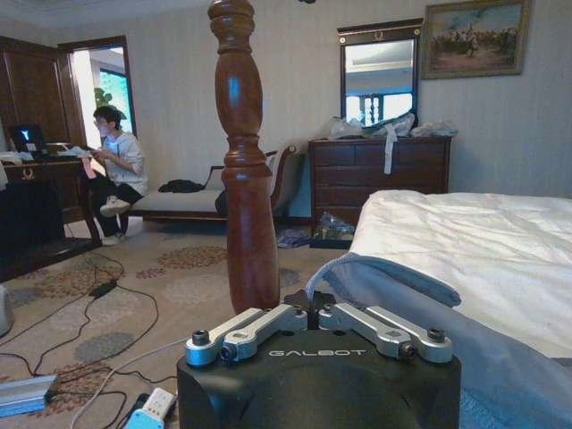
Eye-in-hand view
(1) which one closer to camera, pixel (434, 161) or pixel (53, 392)?
Solution: pixel (53, 392)
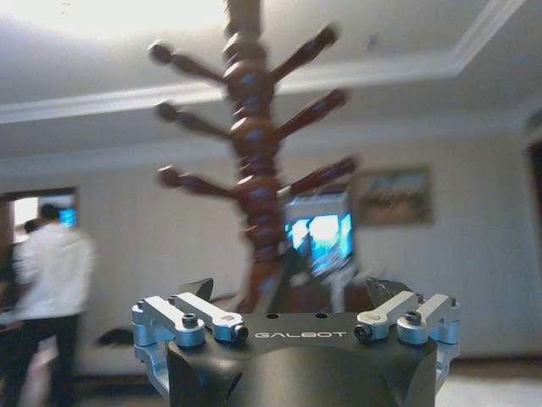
(2) which one closer to camera, pixel (326, 107) or pixel (282, 31)?
Solution: pixel (326, 107)
